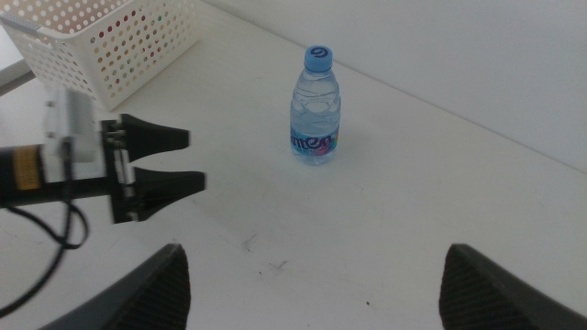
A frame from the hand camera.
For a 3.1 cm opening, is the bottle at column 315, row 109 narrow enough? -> No.
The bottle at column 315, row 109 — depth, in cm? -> 49.0 cm.
